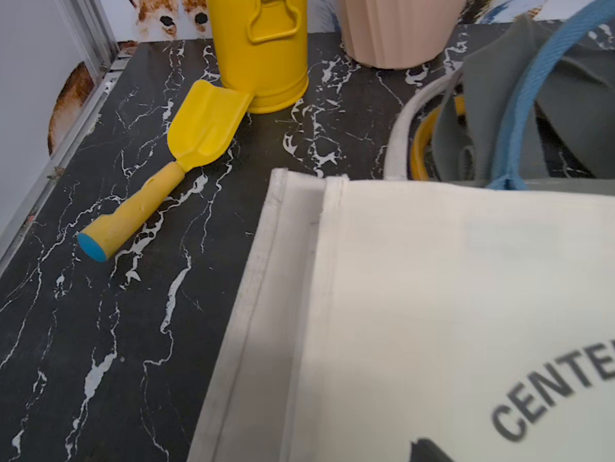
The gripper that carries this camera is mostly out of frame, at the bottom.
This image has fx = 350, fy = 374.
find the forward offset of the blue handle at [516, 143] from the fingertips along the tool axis 12.4 centimeters
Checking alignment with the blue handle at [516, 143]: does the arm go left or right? Right
